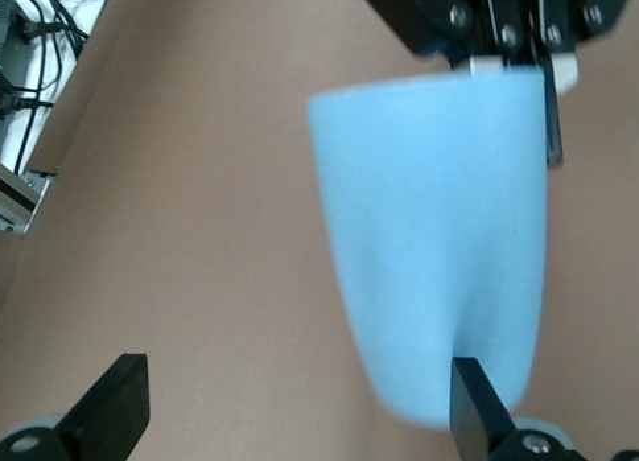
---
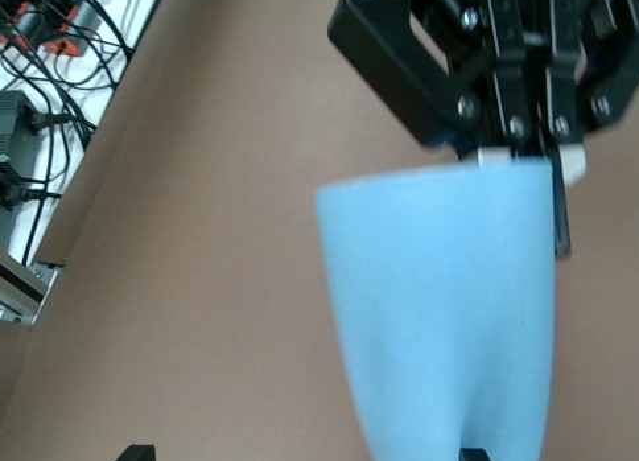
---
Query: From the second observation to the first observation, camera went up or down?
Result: down
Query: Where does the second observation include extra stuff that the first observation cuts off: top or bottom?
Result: top
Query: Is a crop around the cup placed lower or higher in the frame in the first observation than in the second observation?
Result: higher
